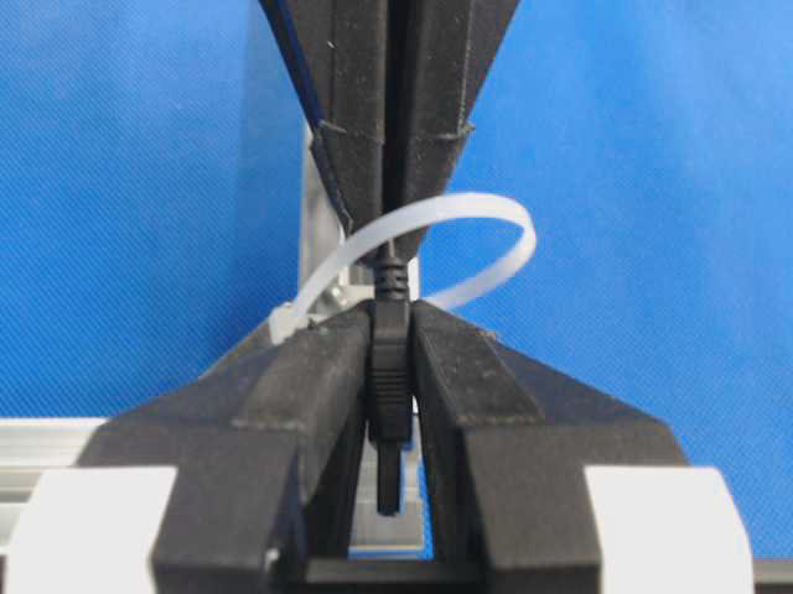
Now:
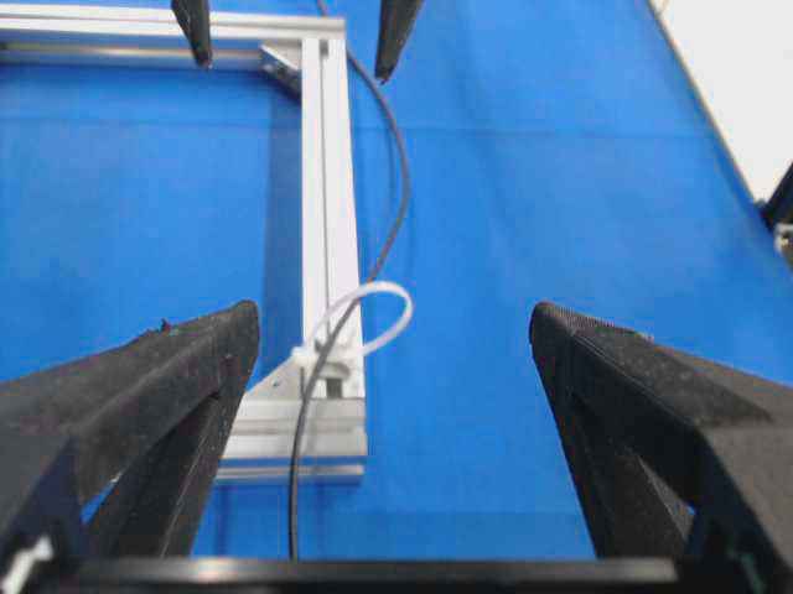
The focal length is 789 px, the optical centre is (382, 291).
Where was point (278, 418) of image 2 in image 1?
hidden
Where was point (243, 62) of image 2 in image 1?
out of view
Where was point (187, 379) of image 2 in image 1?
on the gripper
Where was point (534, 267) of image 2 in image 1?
[750, 95]
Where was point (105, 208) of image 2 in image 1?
out of view
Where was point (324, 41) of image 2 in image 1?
out of view
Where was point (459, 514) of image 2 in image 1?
out of view
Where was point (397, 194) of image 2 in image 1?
out of view
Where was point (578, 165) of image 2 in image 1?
out of view
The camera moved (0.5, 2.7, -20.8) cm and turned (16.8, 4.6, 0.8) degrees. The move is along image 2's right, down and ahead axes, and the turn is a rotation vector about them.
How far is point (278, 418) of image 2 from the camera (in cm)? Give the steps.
In image 1: hidden, so can't triangulate
Estimated depth ≈ 35.8 cm
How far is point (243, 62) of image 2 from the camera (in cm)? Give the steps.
In image 1: out of view, so can't triangulate
Estimated depth ≈ 55.1 cm
